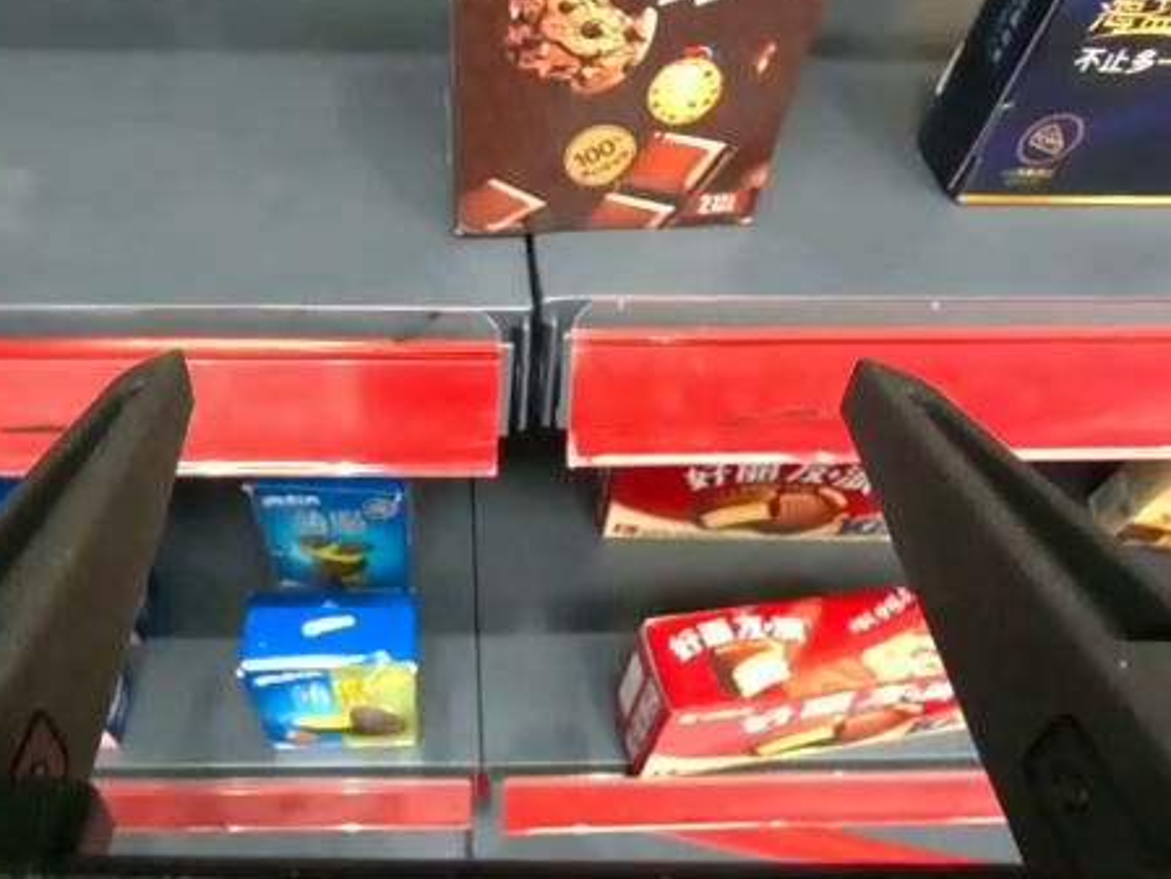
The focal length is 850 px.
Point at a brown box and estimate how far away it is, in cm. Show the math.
Location: (632, 40)
Opposite edges: (452, 87), (794, 87)
Size in the image = 794 − 452 = 342 px
Real size ≈ 9.6 cm
Distance = focal length × real size ÷ size in the image = 850 × 9.6 ÷ 342 = 23.9 cm
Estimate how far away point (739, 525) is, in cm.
67.3
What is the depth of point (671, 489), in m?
0.649
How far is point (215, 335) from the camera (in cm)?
24.2
